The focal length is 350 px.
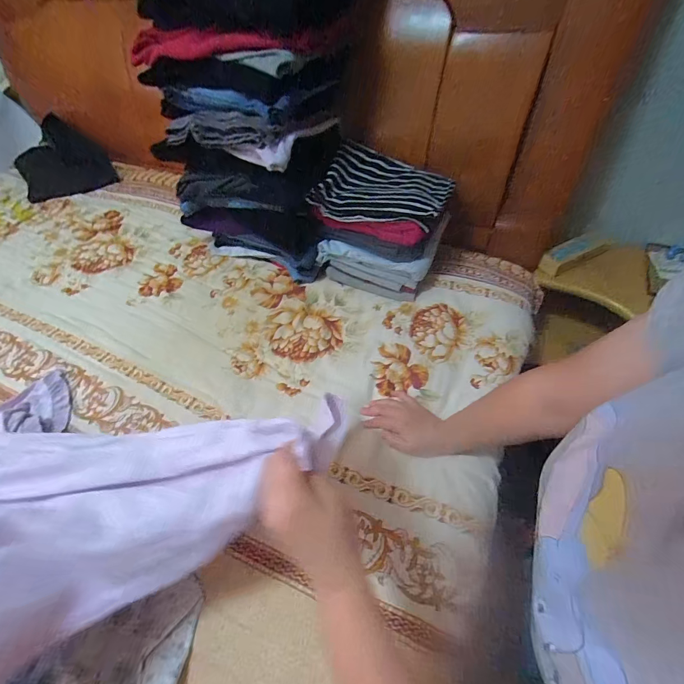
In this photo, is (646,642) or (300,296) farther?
(300,296)

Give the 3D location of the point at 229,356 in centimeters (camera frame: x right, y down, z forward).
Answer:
(-22.9, 2.9, 70.4)

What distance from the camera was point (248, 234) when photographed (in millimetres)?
839

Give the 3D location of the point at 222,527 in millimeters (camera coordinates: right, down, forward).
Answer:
(-107, 167, 312)

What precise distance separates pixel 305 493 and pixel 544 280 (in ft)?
2.638

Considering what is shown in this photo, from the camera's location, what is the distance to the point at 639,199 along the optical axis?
81.9 centimetres

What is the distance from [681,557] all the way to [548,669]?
144mm

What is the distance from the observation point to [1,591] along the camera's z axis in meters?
0.279

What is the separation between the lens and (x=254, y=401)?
63.4 centimetres

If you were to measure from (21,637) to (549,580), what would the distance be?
1.405 ft

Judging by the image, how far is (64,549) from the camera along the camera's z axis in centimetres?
30.1

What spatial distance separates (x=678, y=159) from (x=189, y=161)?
1031 millimetres

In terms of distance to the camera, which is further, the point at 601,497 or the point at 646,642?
the point at 601,497

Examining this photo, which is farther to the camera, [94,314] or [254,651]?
[94,314]

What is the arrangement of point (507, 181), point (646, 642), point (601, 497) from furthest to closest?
point (507, 181) → point (601, 497) → point (646, 642)

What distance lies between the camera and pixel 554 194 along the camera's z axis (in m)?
0.800

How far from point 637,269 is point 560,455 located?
751 mm

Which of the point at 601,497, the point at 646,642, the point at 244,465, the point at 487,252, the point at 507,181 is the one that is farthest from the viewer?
the point at 487,252

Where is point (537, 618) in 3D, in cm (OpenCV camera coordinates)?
(15.7, 22.1, 27.8)

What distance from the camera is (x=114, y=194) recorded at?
106.0 centimetres

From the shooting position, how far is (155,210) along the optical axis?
3.332 ft

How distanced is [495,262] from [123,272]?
91.4 centimetres

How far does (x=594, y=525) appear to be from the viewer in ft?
0.833
